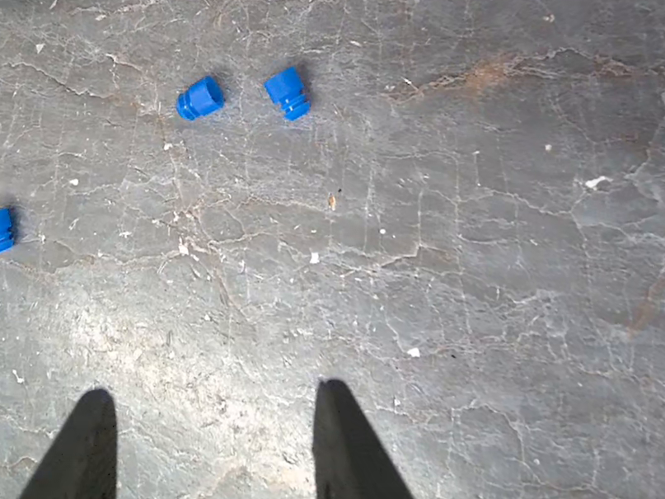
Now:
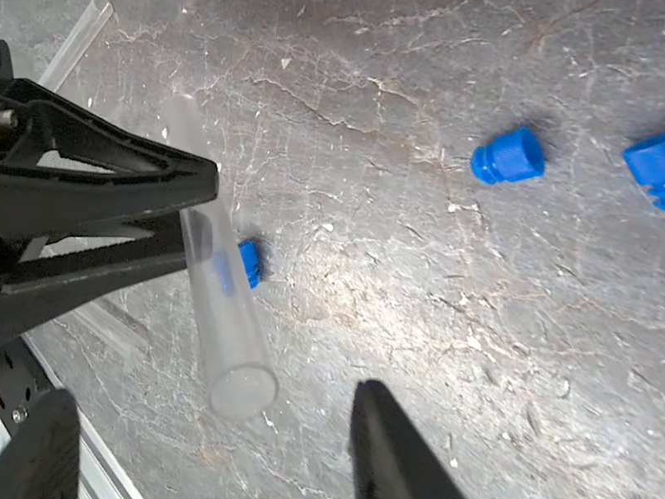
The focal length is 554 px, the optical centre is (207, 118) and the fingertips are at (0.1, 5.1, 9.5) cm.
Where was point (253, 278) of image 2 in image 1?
[6, 242]
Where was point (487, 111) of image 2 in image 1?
[188, 70]
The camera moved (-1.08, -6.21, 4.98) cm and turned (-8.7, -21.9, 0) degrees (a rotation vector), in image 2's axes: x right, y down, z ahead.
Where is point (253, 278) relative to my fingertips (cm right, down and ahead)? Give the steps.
Match in image 1: (6, 242)
Lens distortion: small
Corrected for the turn = (6, 242) rotated by (8.7, 21.9, 0) degrees = (228, 150)
Shift in y = 150 − 278 = -128 px
Pixels from centre = 150 − 118 = 32 px
Depth = (focal length × move down − pixels from centre × move ahead) ÷ shift = (554 × (-6.21) − 32 × 4.98) ÷ (-128) = (-3440.34 − 159.36) ÷ (-128) = -3599.7 ÷ (-128) = 28.1 cm
Right of the camera ≈ 2.3 cm
Down from the camera ≈ 7.6 cm
Offset = (right, down, depth) − fingertips = (2.3, 7.6, 28.1) − (0.1, 5.1, 9.5) = (2.2, 2.5, 18.6) cm
Between the fingers? no
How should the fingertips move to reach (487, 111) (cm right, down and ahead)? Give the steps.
Match in image 1: (188, 70)
Lens distortion: small
Corrected for the turn = (188, 70) rotated by (8.7, 21.9, 0) degrees = (411, -24)
Shift in y = -24 − 111 = -135 px
Pixels from centre = -24 − 118 = -142 px
Depth = (focal length × move down − pixels from centre × move ahead) ÷ shift = (554 × (-6.21) − (-142) × 4.98) ÷ (-135) = (-3440.34 − (-707.16)) ÷ (-135) = -2733.18 ÷ (-135) = 20.2 cm
Right of the camera = (x − centre x) × depth ÷ focal length = (487 − 207) × 20.2 ÷ 554 = 10.2 cm
Down from the camera = (y − centre y) × depth ÷ focal length = (111 − 118) × 20.2 ÷ 554 = -0.3 cm
Offset = (right, down, depth) − fingertips = (10.2, -0.3, 20.2) − (0.1, 5.1, 9.5) = (10.1, -5.4, 10.7) cm
Between the fingers? no
